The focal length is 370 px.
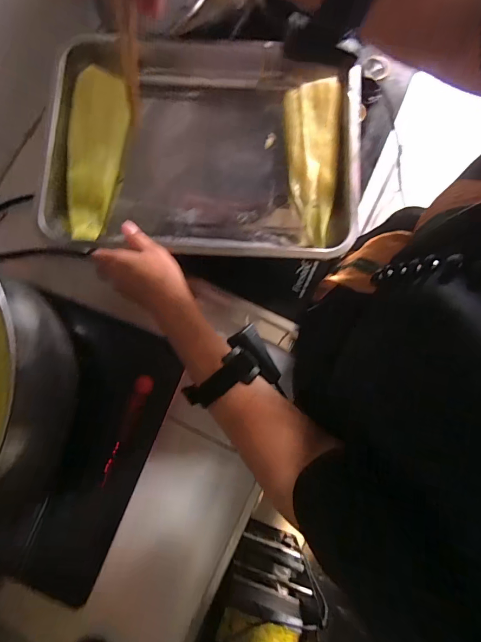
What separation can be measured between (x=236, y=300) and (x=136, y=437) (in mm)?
233

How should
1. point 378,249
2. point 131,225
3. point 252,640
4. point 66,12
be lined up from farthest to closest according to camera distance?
point 252,640 → point 66,12 → point 131,225 → point 378,249

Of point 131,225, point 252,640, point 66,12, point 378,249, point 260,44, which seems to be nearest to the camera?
point 378,249

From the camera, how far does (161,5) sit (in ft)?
1.043

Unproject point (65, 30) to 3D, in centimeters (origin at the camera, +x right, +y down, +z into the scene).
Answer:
(-27.2, -45.0, 58.0)

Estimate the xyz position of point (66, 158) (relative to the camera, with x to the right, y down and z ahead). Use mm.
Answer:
(-217, -203, 468)

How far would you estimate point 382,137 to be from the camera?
0.622 meters

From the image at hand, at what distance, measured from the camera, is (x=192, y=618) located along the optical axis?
48.8cm

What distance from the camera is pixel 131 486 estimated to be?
0.481 meters

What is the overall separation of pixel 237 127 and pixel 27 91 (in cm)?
34.9

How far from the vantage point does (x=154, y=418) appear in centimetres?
50.8

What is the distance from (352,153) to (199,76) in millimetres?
235

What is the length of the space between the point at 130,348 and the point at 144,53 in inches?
15.79

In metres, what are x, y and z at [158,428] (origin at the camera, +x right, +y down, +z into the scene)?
(-0.112, 0.147, 0.510)

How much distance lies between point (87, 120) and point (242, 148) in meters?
0.205

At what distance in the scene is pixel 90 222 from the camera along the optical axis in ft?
1.561

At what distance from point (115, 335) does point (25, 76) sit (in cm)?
43.2

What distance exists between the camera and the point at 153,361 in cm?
52.1

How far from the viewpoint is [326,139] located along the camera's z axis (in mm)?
485

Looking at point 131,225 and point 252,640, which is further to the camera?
point 252,640

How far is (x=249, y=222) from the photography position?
19.49 inches

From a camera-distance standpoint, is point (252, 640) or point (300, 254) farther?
point (252, 640)
